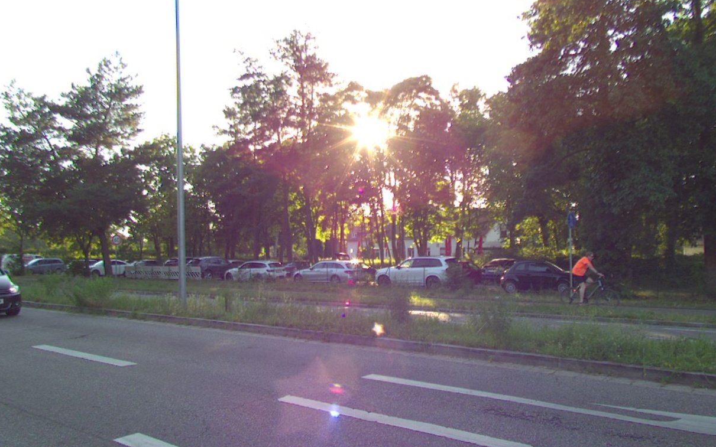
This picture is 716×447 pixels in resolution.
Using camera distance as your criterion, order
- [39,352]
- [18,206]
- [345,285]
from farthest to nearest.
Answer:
[18,206] > [345,285] > [39,352]

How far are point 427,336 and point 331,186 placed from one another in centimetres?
3763

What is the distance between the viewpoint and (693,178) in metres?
23.6

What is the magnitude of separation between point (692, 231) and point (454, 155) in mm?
25082

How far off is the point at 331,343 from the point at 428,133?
3667 cm

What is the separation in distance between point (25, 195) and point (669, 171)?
131 ft

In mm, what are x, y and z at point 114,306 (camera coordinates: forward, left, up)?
(14806, 6189, -2070)

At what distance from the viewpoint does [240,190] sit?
174 ft

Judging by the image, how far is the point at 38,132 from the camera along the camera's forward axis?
3995 centimetres

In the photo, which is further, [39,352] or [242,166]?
[242,166]

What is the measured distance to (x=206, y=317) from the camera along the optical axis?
12392mm

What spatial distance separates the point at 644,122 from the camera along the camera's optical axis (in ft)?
75.4

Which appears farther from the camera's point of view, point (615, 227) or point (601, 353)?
point (615, 227)

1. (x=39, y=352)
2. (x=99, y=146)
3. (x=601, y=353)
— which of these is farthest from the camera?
(x=99, y=146)

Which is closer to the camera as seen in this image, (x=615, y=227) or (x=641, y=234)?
(x=641, y=234)

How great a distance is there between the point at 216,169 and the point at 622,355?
55.0m

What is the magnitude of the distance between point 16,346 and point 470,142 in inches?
1603

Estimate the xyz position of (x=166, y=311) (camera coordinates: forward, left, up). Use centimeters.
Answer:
(1324, 435, -194)

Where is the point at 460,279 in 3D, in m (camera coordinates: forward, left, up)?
(27.82, -4.82, -2.60)

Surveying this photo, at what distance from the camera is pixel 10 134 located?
126 ft

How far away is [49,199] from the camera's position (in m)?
42.0

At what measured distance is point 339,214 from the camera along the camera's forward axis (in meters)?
50.0

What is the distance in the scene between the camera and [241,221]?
54514 mm
